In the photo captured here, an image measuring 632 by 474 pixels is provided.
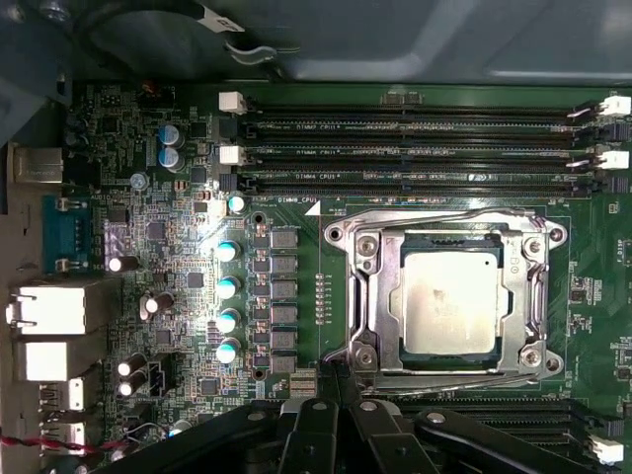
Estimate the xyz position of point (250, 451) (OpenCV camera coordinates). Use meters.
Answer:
(-0.017, 0.054, 0.101)

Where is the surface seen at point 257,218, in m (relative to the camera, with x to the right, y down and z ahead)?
(-0.024, -0.011, 0.165)

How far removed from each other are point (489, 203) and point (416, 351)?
0.226 feet

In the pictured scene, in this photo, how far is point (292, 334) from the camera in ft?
0.528

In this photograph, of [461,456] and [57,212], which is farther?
[57,212]

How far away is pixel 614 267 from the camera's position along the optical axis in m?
0.168

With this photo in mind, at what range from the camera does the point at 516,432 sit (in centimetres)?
16.5

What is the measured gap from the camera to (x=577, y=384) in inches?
6.69

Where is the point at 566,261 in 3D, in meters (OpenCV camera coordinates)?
(0.109, 0.007, 0.168)

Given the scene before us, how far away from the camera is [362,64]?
15.5 centimetres

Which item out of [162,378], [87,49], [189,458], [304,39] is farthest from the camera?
[162,378]

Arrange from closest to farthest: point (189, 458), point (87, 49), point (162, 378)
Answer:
point (189, 458), point (87, 49), point (162, 378)

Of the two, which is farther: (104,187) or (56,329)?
(104,187)

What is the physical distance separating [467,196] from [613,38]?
69mm

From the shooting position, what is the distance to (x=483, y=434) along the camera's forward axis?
99 mm

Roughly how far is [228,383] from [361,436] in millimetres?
89

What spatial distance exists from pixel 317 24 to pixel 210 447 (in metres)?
0.128

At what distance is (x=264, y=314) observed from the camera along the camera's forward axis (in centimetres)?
16.6

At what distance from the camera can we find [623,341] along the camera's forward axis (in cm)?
17.0

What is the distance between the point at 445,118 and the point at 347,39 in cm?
5.5

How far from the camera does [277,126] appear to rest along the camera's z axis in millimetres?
163

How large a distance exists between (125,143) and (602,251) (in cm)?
21.0

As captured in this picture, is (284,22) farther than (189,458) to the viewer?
Yes
